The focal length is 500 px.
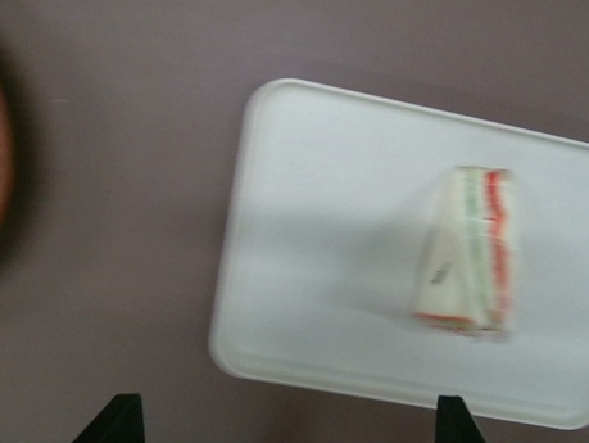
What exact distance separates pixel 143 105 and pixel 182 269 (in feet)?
0.463

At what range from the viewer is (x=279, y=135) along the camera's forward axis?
41.8 cm

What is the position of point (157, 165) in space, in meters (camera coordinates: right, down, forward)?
(-0.114, -0.047, 0.429)

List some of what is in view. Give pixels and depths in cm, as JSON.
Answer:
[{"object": "cream tray", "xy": [327, 211], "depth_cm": 42.8}, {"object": "sandwich", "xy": [471, 254], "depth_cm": 42.8}]

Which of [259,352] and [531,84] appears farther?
[259,352]

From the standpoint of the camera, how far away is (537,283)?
0.432 metres

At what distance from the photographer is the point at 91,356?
0.465 meters

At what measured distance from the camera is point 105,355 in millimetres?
464

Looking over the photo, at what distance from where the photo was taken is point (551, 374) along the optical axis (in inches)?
17.68

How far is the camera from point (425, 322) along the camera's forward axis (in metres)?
0.444

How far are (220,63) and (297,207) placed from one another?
5.20 inches

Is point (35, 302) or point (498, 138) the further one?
point (35, 302)

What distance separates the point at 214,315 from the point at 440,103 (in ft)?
0.882

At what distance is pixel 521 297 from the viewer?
436mm

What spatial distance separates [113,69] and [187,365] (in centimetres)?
26.3

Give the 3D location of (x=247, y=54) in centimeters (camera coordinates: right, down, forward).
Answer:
(-3.7, -13.4, 41.0)

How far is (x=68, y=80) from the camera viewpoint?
419mm
